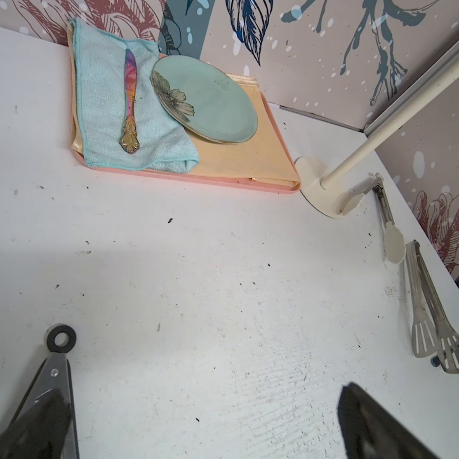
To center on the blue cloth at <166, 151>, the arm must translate left.
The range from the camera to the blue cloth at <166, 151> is 14.1 in.
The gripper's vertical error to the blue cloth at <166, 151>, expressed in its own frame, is 0.9 in up.
